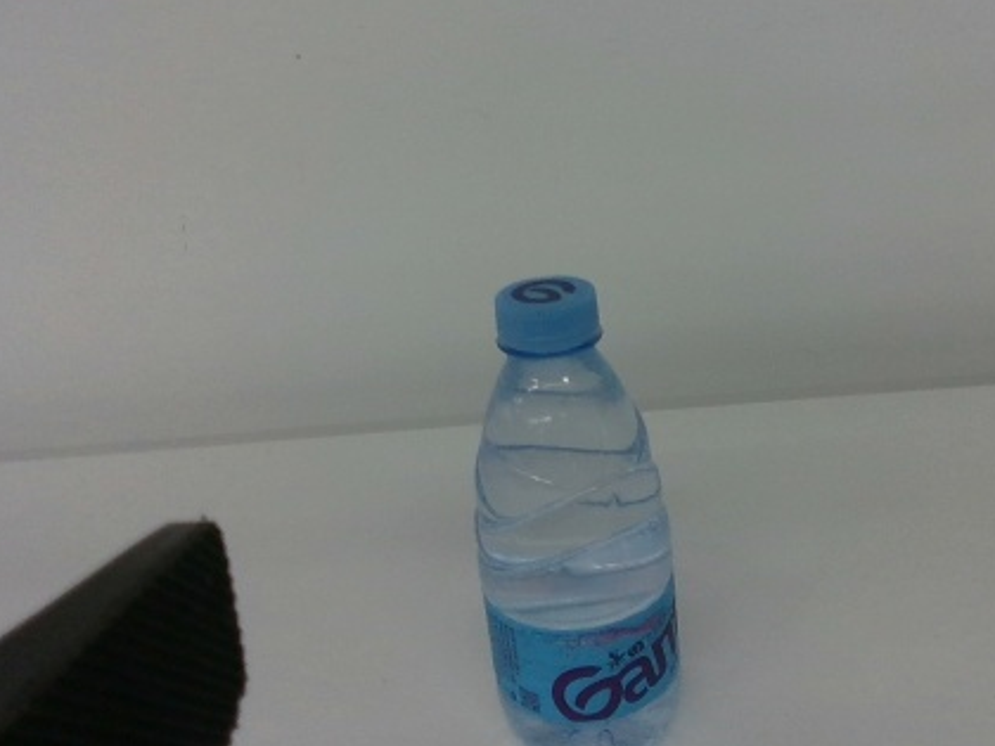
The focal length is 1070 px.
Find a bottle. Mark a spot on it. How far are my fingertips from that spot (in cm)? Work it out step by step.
Where the fingertips would meet: pixel (641, 616), depth ≈ 11.9 cm
Bottle: pixel (574, 522), depth ≈ 31.9 cm
Ahead = object depth - fingertip depth = 31.9 - 11.9 = 20.0 cm
Right of the fingertips ≈ -0.7 cm
Down from the fingertips ≈ 2.6 cm
Total distance = √(ahead² + right² + down²) = √(20.0² + (-0.7)² + 2.6²) = 20.2 cm
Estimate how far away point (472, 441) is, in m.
0.580
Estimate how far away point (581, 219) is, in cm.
60.8
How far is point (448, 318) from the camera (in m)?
0.629
